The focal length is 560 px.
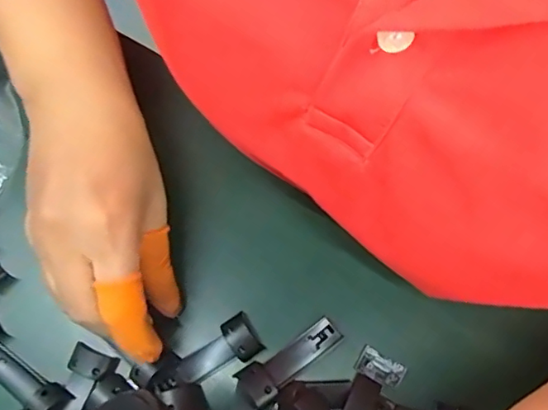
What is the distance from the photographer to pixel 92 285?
25.9 cm

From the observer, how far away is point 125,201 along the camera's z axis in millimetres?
263

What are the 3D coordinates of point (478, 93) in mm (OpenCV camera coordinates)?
(64, -35, 179)

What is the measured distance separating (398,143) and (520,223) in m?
0.05

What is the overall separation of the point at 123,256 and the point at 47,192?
4.7 centimetres

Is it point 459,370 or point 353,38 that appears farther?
point 459,370

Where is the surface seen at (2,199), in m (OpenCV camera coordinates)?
(-0.164, -0.003, 0.343)

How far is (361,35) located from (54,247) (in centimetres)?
16.5

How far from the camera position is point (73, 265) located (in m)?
0.26

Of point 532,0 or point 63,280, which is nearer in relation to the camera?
point 532,0

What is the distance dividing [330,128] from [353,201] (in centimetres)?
3.2

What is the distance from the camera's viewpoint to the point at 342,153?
0.21m

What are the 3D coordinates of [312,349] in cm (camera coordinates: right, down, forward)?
(2.2, 8.0, 30.6)

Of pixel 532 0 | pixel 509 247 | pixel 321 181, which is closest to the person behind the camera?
pixel 532 0

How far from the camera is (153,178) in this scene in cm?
29.2

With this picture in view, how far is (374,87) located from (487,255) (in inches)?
2.96

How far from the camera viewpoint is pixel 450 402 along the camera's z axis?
304 mm

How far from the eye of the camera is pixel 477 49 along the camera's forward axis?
175mm

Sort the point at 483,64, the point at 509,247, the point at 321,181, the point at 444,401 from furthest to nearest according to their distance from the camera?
the point at 444,401 > the point at 321,181 > the point at 509,247 > the point at 483,64

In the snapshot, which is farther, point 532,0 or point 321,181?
point 321,181

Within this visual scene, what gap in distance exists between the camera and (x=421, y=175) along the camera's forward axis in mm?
200

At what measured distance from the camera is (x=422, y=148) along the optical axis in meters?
0.20
